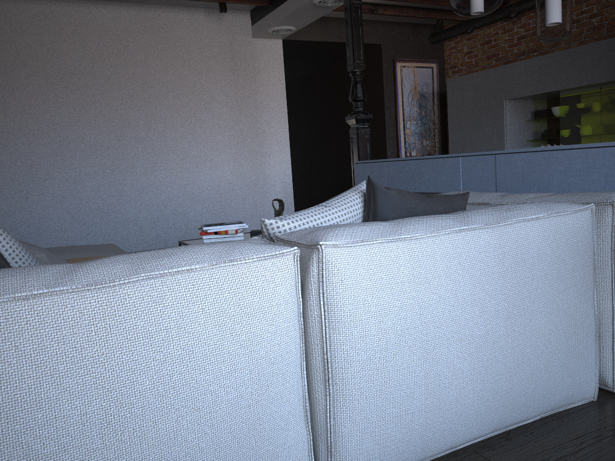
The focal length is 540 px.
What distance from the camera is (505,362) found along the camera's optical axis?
149 centimetres

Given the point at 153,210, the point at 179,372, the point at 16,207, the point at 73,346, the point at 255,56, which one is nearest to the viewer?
the point at 73,346

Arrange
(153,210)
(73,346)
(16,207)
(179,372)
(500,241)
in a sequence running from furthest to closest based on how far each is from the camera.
1. (153,210)
2. (16,207)
3. (500,241)
4. (179,372)
5. (73,346)

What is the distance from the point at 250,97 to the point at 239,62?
1.41 feet

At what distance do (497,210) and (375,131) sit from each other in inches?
248

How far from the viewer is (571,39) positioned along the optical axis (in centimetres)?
609

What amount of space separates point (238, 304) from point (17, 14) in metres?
5.58

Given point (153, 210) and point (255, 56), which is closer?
point (153, 210)

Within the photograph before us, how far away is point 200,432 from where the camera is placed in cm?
111

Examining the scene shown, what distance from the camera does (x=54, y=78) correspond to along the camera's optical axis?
18.4 ft

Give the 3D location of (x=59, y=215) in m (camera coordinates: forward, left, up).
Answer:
(5.72, 2.64, 0.16)

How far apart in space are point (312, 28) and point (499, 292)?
20.0 feet

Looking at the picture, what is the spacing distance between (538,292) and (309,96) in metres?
8.30

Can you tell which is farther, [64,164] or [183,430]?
[64,164]

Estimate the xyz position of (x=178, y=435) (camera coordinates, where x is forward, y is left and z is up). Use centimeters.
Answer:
(108, 26, -41)

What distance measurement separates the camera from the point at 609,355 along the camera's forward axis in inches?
70.8

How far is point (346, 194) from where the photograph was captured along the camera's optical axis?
5.78 feet

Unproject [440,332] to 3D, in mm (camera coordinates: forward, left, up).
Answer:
(1388, -344, -263)

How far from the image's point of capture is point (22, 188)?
5547mm

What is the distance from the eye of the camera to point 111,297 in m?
1.05

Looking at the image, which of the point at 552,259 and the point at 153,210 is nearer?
the point at 552,259

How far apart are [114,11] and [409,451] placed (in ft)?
19.0

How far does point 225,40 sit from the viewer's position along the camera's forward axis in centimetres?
640
